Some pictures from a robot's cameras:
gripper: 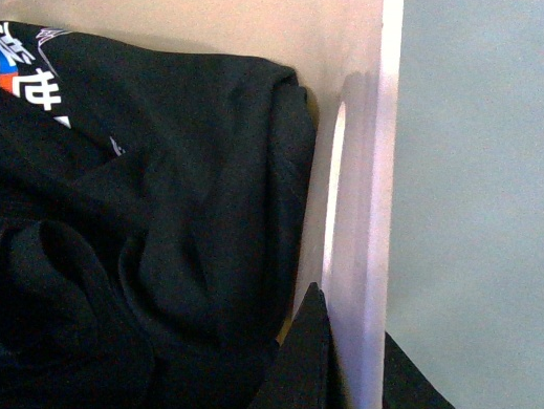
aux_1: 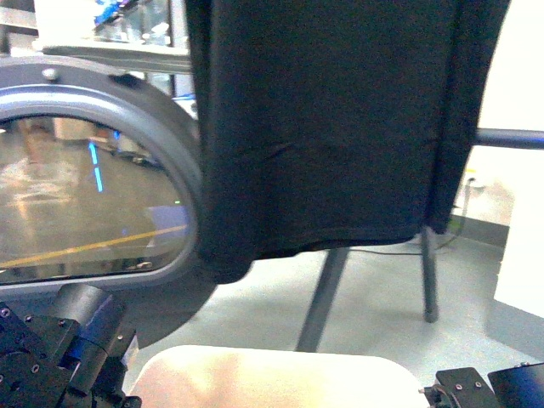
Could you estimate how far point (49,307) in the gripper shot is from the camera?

From the look of it, point (49,307) in the gripper shot is 8.7 in from the camera.

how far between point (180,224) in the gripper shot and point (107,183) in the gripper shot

A string stretched from point (180,224) in the gripper shot to point (107,183) in the gripper shot would measure 2.1 in.

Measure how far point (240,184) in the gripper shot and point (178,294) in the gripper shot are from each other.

The distance of point (240,184) in the gripper shot from point (178,294) in the gripper shot is about 2.4 in.

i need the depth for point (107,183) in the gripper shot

Looking through the camera, point (107,183) in the gripper shot is about 9.0 in away.

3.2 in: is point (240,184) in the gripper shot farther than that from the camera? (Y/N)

Y

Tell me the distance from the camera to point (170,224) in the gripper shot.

Looking through the camera, point (170,224) in the gripper shot is about 8.3 in away.

